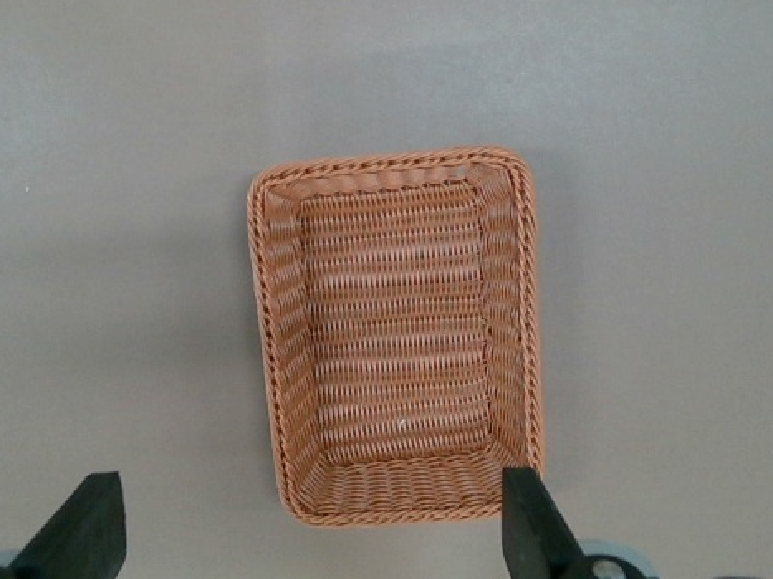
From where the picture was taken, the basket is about 0.612 m away.
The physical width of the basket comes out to 0.244 m.
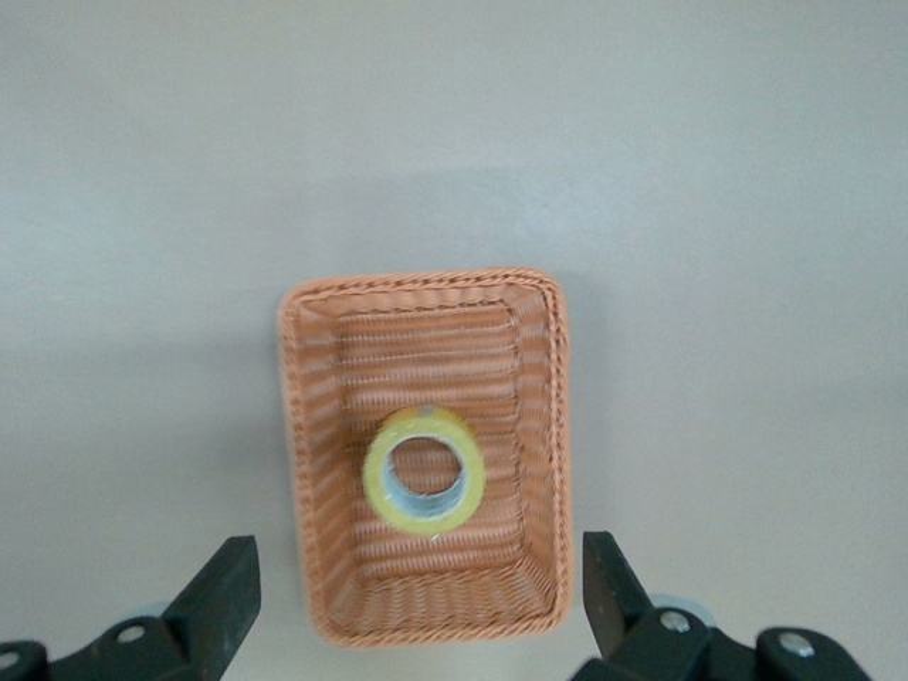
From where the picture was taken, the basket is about 0.523 m away.
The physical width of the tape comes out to 0.111 m.
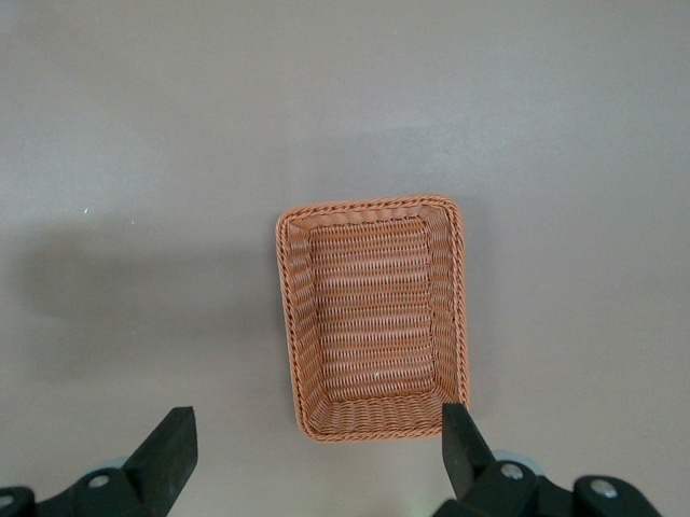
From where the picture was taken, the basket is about 0.608 m away.
